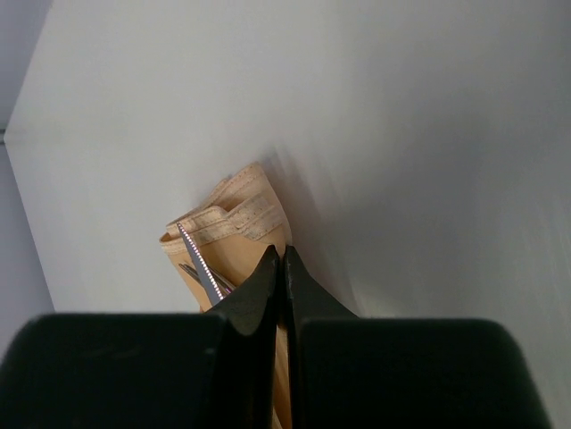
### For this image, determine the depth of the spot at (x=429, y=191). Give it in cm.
Approx. 11 centimetres.

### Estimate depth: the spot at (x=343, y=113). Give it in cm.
Approx. 13 centimetres.

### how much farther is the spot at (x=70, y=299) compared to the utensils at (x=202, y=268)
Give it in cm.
Approx. 30 centimetres.

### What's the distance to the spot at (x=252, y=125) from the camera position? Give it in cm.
Approx. 16 centimetres.

